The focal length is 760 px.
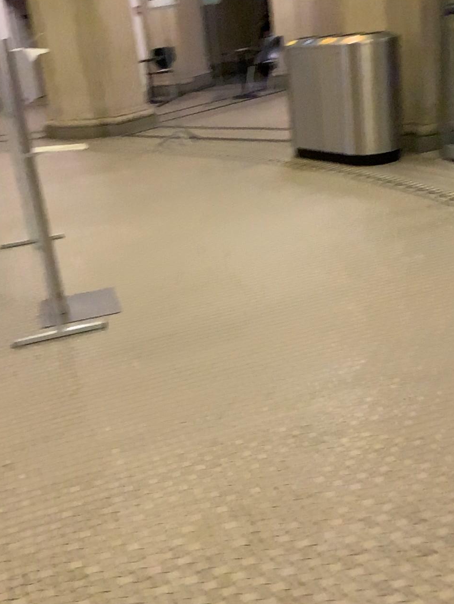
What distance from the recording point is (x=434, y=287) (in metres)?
3.66

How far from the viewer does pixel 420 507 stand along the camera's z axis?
214 centimetres

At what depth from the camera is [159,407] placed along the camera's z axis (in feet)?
9.36

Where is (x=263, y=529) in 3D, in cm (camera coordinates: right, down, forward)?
(10, 63, 213)

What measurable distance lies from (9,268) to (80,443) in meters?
2.31

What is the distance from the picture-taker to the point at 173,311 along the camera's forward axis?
12.2ft

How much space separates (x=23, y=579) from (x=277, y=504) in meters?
0.73

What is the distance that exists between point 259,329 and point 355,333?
434 millimetres

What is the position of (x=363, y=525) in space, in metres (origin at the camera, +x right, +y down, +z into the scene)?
(0.37, 0.61, 2.09)

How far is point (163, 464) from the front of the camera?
8.18ft

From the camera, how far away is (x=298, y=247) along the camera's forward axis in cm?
445

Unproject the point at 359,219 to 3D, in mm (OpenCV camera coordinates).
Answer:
(850, -533, 4848)

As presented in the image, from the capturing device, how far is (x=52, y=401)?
3.00 meters

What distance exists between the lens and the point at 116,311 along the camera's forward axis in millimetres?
3797

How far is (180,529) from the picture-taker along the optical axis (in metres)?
2.17
